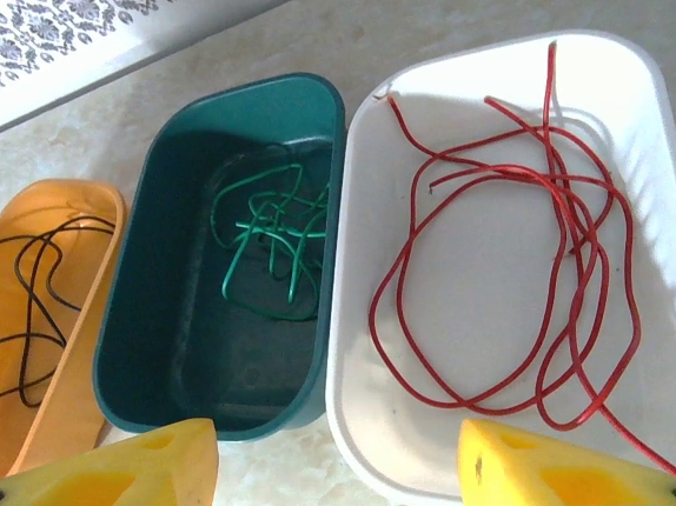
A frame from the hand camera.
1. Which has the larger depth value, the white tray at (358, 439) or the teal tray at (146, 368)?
the teal tray
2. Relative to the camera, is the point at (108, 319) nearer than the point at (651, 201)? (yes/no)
no
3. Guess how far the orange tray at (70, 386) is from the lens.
308 mm
